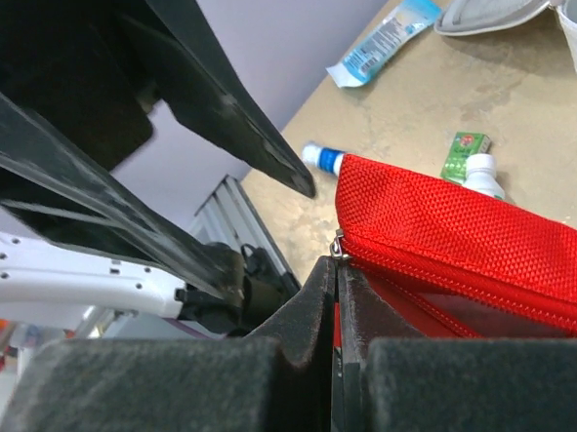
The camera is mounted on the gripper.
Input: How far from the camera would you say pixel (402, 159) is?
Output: The camera is 51 centimetres from pixel (402, 159).
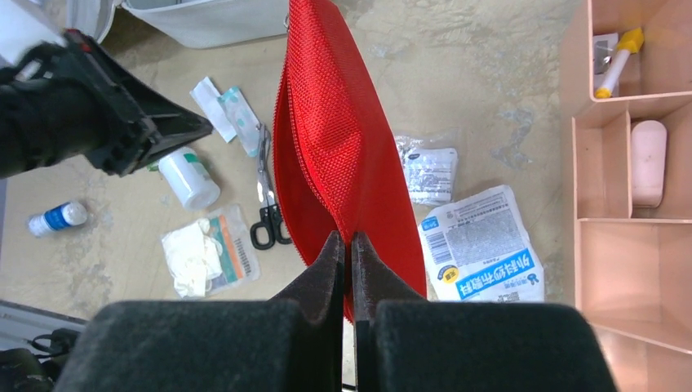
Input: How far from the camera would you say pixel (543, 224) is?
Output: The camera is 32 centimetres from pixel (543, 224).
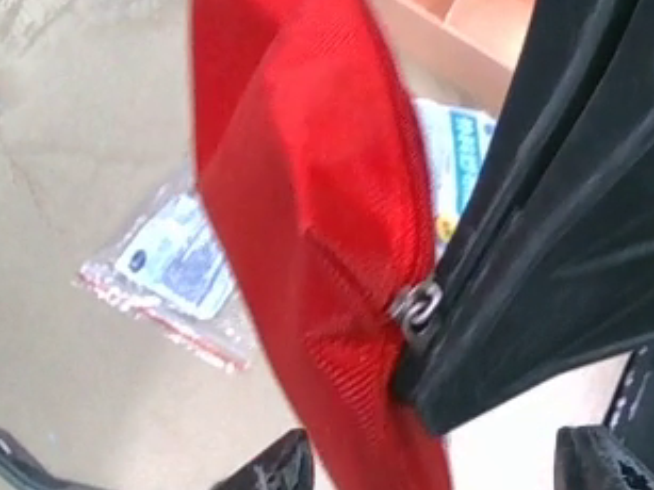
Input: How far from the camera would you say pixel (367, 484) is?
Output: The camera is 17 centimetres from pixel (367, 484).
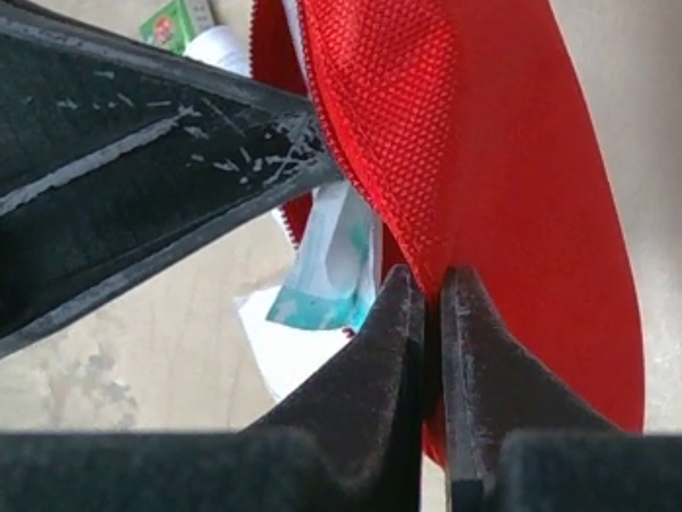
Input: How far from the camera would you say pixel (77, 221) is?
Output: The camera is 17 centimetres from pixel (77, 221).
